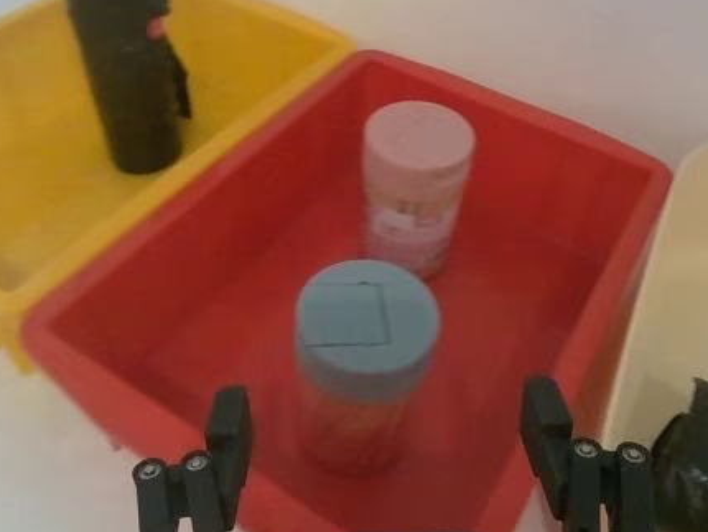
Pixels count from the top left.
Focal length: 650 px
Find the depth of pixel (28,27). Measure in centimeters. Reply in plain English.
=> The distance between the lens and pixel (28,27) is 36.6 centimeters.
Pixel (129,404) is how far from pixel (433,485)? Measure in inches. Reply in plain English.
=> A straight line from pixel (433,485) to pixel (129,404) would be 5.2 inches long.
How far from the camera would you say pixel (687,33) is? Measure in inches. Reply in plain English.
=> The camera sees pixel (687,33) at a depth of 13.5 inches.
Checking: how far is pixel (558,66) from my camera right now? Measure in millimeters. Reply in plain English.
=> Measured from the camera, pixel (558,66) is 397 millimeters away.
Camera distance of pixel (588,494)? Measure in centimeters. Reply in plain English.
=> Measured from the camera, pixel (588,494) is 14.1 centimeters away.
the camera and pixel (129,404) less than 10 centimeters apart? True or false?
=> False.
